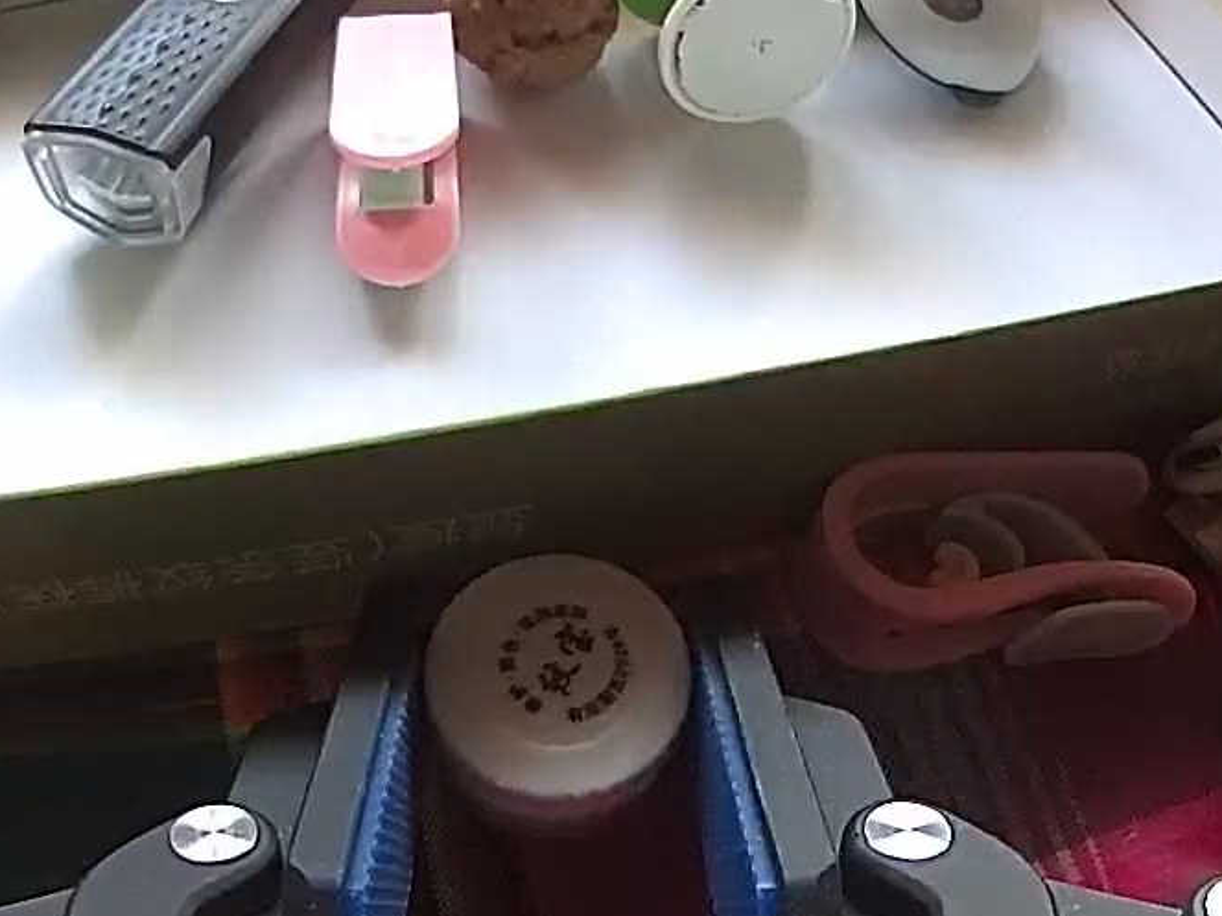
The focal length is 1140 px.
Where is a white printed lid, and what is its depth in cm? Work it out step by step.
Pixel: (557, 673)
Opposite edges: (437, 737), (685, 640)
Size in pixels = √((685 − 437)² + (737 − 640)²) = 266 px
True size ≈ 2.6 cm
Depth = focal length × true size ÷ size in pixels = 1140 × 2.6 ÷ 266 = 11.1 cm
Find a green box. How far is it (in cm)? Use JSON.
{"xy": [260, 544], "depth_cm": 10.9}
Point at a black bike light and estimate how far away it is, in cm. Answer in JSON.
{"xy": [187, 65], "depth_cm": 15.7}
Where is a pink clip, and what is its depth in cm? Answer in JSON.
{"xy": [395, 152], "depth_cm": 14.1}
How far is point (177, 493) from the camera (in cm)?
9.8
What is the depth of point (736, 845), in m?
0.082
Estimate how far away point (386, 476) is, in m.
0.106
